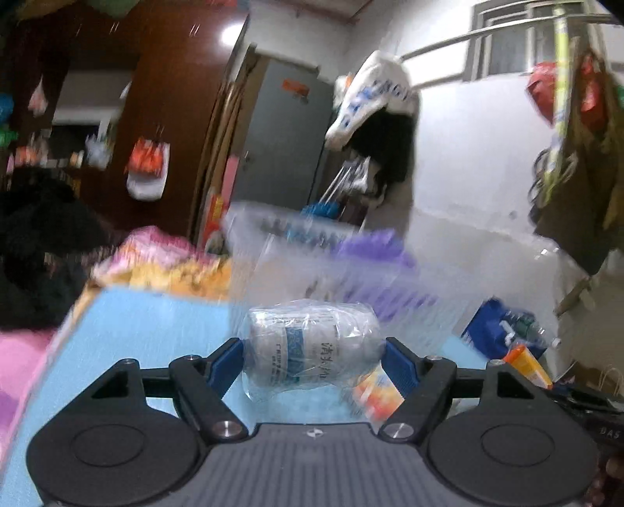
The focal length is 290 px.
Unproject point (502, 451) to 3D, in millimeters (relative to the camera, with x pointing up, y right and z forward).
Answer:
(-36, 39, 42)

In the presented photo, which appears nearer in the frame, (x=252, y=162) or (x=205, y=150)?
(x=205, y=150)

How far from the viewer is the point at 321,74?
2541 mm

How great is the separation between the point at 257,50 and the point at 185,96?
1072 millimetres

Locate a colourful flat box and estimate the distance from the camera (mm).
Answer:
(374, 390), 244 mm

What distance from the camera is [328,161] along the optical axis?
2.684m

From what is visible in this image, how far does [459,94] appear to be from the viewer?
3.426 ft

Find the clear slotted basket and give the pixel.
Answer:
[312, 257]

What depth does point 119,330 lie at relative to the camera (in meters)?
0.239

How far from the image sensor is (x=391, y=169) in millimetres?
1354

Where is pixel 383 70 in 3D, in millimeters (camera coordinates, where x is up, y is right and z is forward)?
(1037, 356, 1156)

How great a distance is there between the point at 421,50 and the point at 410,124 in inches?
17.21

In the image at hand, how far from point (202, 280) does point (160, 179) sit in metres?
1.424

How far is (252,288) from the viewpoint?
8.71 inches

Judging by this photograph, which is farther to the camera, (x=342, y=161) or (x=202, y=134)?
(x=342, y=161)

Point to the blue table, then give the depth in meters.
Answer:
(128, 335), 0.237 meters

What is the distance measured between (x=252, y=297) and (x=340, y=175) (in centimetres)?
191.6

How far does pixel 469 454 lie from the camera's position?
0.146 ft

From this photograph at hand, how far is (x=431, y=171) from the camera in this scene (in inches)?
48.40

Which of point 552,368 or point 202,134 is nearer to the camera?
point 552,368
